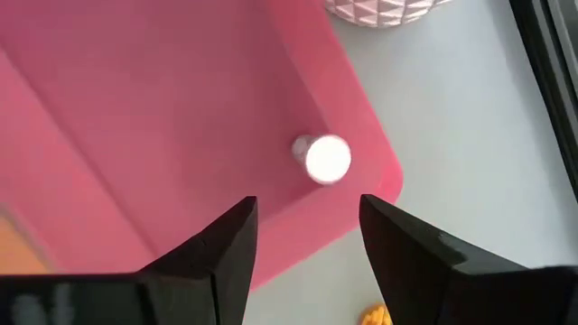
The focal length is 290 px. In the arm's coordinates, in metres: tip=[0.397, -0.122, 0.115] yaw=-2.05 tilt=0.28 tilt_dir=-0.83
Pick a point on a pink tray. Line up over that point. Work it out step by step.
Pink tray: at (307, 207)
Going straight down, the gripper lands at: (285, 168)
Gap right in the picture ≈ 0.017 m
Gap up in the picture ≈ -0.031 m
Picture right, in the arm's axes = (cos(yaw), sin(yaw)) = (cos(-2.05), sin(-2.05)) = (-0.461, -0.887)
Picture up, in the arm's axes = (-sin(yaw), cos(yaw)) = (0.887, -0.461)
Move = gap right * picture right + gap up * picture up = 0.017 * (-0.461, -0.887) + (-0.031) * (0.887, -0.461) = (-0.035, -0.001) m
Goal = tip + move = (0.397, -0.122) + (-0.035, -0.001) = (0.362, -0.123) m
Distance to move = sqrt((-0.035)^2 + (-0.001)^2) = 0.035 m
Lined up to begin with (within 0.02 m)? 0.035 >= 0.02, so no
